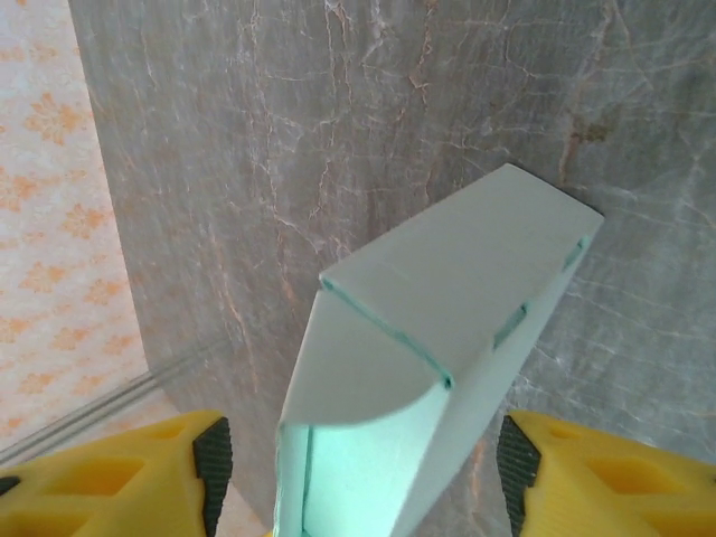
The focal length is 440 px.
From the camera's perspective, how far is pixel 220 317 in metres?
0.45

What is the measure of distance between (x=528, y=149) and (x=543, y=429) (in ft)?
0.38

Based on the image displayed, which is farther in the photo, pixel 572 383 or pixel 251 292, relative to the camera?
pixel 251 292

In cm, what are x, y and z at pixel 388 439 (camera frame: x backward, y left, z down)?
(-11.5, -0.7, 4.6)

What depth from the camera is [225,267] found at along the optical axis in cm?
39.6

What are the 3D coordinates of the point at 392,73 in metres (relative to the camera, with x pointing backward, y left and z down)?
(-0.191, -0.013, -0.084)

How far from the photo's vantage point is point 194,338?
547 millimetres

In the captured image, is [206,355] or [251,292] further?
[206,355]

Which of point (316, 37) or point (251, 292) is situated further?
point (251, 292)

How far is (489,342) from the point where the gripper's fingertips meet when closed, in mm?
35

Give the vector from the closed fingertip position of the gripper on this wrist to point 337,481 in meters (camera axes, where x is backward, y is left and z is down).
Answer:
(-0.054, 0.009, 0.038)

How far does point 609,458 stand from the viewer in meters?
0.07

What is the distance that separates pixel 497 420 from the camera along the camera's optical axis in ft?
0.76

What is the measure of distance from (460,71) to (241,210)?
21.3 centimetres

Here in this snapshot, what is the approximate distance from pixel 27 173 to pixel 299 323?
381 mm

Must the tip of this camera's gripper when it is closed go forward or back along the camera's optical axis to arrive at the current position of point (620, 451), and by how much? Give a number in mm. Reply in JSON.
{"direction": "back", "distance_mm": 23}

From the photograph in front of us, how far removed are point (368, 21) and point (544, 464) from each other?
0.602 feet

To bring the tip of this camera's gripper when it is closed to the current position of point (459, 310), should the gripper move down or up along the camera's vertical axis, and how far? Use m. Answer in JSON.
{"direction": "up", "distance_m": 0.024}

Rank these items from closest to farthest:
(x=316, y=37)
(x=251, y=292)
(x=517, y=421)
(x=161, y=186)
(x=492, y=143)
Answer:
(x=517, y=421), (x=492, y=143), (x=316, y=37), (x=251, y=292), (x=161, y=186)

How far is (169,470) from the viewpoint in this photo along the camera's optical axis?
0.216 ft

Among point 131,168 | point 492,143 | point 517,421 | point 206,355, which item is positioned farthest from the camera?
point 206,355

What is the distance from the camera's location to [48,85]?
0.44 meters

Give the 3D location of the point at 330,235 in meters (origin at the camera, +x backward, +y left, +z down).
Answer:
(-0.267, 0.019, -0.018)

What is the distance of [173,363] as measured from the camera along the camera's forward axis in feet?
2.21

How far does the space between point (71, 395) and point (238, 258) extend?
1.990 feet

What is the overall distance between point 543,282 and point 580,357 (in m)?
0.08

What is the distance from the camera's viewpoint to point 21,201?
0.49 meters
